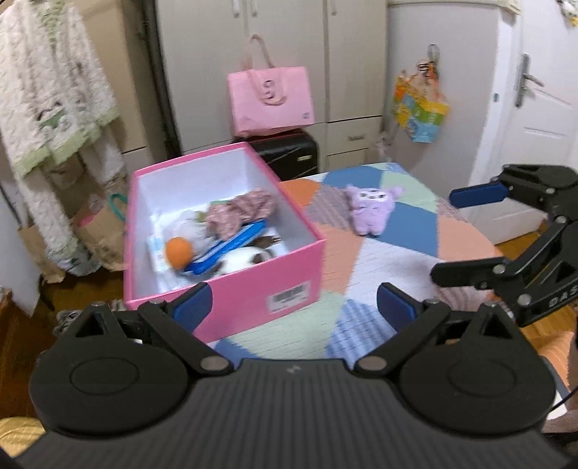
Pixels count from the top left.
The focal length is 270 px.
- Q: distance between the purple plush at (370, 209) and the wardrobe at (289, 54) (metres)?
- About 0.901 m, straight-line.
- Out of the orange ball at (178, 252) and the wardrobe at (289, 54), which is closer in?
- The orange ball sits closer.
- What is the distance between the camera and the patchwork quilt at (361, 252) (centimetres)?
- Depth: 39.8 cm.
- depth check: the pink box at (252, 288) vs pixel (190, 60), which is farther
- Pixel (190, 60), I'd say.
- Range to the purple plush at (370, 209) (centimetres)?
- Looks like 42.0 cm.
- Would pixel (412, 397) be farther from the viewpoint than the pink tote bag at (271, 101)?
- no
